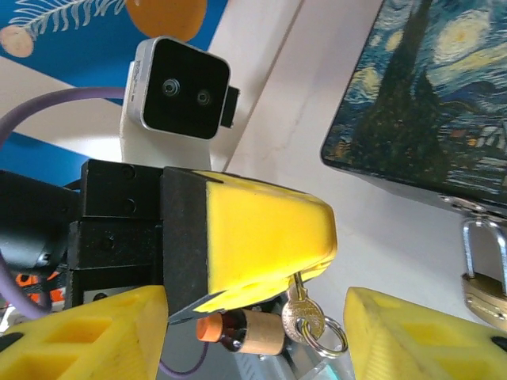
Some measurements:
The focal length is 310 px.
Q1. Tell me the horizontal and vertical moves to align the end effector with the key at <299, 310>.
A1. 14mm to the right, 5mm down

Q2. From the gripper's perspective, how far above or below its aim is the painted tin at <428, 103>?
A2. 36mm up

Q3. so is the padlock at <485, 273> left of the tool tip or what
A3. nope

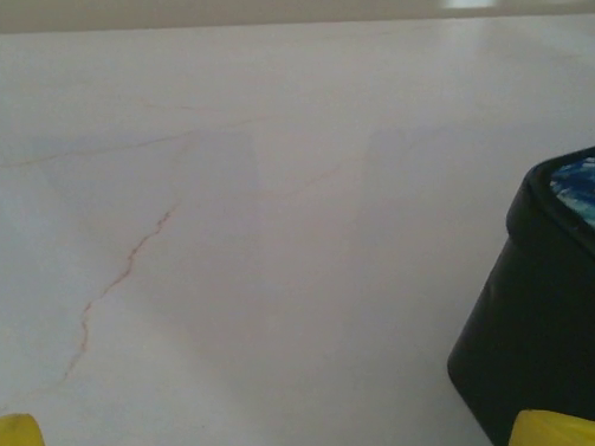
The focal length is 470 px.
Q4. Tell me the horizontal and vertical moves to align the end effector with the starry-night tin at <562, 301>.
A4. 66mm to the right, 19mm up

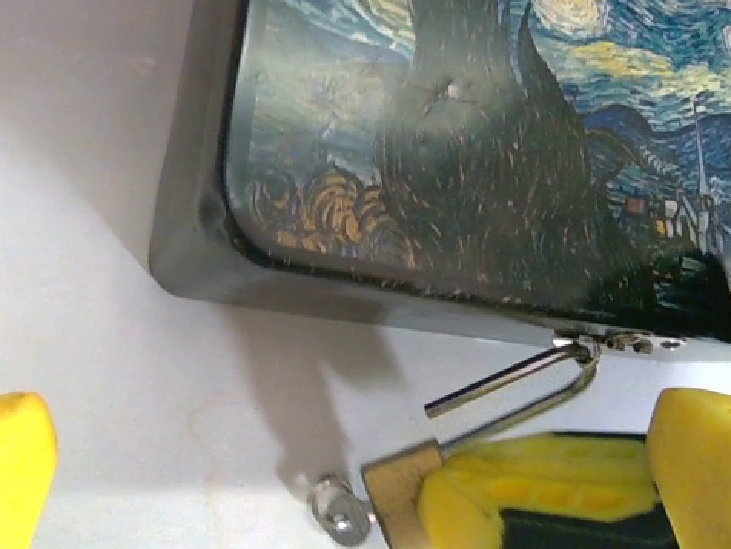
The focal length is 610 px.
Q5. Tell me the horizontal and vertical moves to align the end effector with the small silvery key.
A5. 2mm to the left, 104mm down

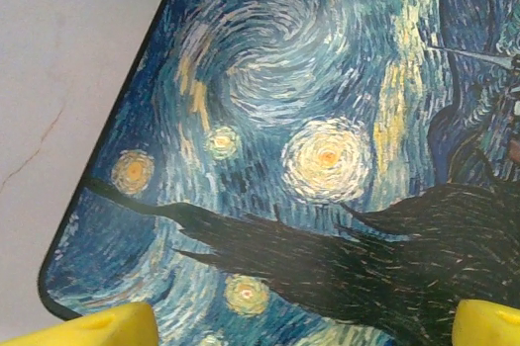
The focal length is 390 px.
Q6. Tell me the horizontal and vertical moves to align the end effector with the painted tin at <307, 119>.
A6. 2mm to the right, 30mm up

